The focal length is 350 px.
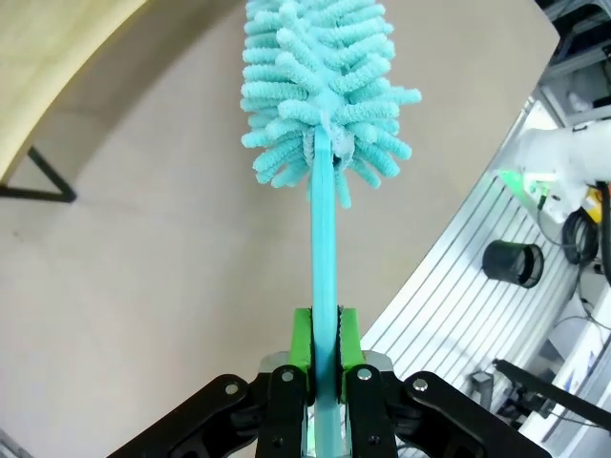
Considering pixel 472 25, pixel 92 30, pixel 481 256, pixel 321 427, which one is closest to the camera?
pixel 321 427

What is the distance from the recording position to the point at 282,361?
11.5 centimetres

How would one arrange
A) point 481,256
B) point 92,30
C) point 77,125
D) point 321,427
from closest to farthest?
point 321,427, point 92,30, point 77,125, point 481,256

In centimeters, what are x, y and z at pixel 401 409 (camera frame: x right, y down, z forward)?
(2.8, 5.3, 9.2)

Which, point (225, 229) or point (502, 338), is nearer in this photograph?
point (225, 229)

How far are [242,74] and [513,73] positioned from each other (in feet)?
1.407

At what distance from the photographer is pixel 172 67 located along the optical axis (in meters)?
0.359

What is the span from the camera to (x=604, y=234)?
41.9cm

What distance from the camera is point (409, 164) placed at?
0.424m

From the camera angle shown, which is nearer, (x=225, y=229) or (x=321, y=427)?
(x=321, y=427)

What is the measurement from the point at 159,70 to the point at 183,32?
0.057m

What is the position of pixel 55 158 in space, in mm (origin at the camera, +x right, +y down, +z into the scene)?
(-306, -92, 336)

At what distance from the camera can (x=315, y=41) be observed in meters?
0.118

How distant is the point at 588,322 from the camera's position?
593mm

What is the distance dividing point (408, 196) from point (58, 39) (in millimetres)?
413

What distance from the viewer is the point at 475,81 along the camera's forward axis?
43.9cm

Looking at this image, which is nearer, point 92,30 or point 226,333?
point 92,30

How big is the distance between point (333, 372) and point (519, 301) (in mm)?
705

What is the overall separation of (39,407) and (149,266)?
292 millimetres

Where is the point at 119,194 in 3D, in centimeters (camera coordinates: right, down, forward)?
(-21.6, -4.6, 35.7)

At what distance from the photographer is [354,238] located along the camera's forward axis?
1.360 feet

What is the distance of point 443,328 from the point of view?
61.1 centimetres

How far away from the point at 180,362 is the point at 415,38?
1.733ft
